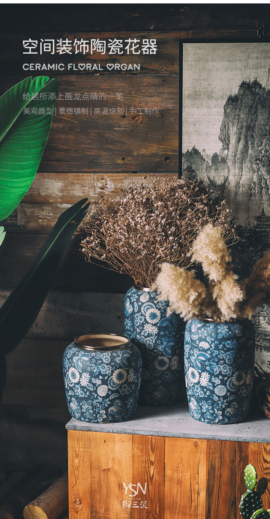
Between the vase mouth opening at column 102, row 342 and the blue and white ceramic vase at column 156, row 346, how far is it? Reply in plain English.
distance from the blue and white ceramic vase at column 156, row 346 to the vase mouth opening at column 102, row 342 is roughly 0.16 m
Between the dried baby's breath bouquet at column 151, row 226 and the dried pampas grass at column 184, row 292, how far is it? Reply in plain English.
distance from the dried pampas grass at column 184, row 292 to the dried baby's breath bouquet at column 151, row 226 is roughly 0.22 m
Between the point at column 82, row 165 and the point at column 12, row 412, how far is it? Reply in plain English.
distance from the point at column 12, row 412 to the point at column 82, row 165 is roughly 0.83 m
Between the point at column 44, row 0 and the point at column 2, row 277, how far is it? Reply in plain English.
distance from the point at column 2, row 277 to the point at column 44, row 0 is roughly 0.86 m
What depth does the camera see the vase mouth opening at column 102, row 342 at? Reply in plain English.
In camera coordinates, the vase mouth opening at column 102, row 342 has a depth of 1.64 m.
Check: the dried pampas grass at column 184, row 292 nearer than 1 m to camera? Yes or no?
No
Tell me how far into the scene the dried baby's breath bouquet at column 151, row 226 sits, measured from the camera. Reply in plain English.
From where the picture was taken, the dried baby's breath bouquet at column 151, row 226 is about 1.54 m away.
